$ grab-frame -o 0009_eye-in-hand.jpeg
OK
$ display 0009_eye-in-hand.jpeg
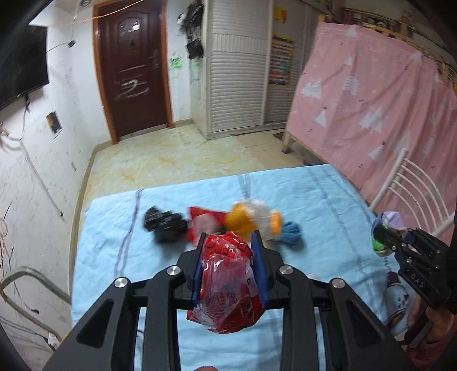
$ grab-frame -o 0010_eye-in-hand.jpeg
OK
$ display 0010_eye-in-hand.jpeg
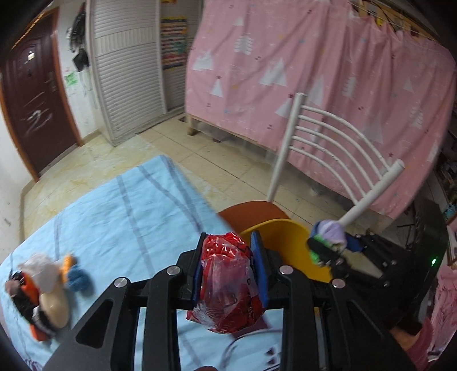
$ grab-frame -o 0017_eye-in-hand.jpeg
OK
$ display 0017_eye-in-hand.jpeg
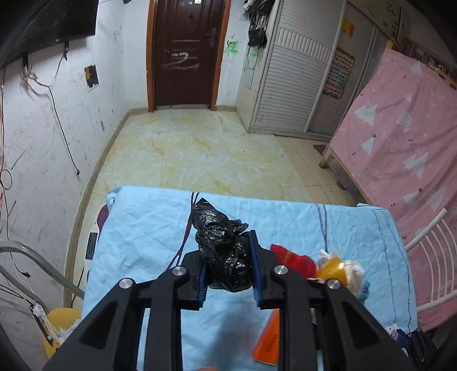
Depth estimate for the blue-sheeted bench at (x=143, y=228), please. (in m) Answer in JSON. {"result_m": 0.20}
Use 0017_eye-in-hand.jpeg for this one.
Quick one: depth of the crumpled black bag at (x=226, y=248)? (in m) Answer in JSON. {"result_m": 0.10}
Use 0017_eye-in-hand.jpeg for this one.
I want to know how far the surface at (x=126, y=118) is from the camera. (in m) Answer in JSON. {"result_m": 1.79}
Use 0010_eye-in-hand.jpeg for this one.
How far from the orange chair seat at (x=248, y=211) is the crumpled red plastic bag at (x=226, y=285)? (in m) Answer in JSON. {"result_m": 0.59}
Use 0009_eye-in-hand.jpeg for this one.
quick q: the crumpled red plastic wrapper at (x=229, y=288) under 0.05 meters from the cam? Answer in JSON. {"result": false}
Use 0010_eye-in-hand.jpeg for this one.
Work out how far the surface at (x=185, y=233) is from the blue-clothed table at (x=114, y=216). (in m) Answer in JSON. {"result_m": 0.12}
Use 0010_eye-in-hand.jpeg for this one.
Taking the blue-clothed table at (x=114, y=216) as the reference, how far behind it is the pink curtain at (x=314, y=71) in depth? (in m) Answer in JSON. {"result_m": 0.56}
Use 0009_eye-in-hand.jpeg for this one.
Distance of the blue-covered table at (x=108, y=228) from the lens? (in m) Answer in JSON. {"result_m": 0.25}
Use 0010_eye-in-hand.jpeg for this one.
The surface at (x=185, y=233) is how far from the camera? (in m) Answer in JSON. {"result_m": 0.23}
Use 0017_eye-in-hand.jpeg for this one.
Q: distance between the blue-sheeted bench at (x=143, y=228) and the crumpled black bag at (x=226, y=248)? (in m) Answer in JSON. {"result_m": 0.16}
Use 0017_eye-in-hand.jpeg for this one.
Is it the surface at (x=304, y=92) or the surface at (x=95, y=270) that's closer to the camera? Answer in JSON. {"result": "surface at (x=95, y=270)"}
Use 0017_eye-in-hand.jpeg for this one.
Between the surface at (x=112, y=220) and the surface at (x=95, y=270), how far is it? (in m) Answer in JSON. {"result_m": 0.07}
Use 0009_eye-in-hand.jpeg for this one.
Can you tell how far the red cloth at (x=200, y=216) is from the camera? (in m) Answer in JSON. {"result_m": 0.18}
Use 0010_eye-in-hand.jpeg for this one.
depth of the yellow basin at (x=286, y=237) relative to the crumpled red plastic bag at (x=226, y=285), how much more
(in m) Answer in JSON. {"result_m": 0.34}
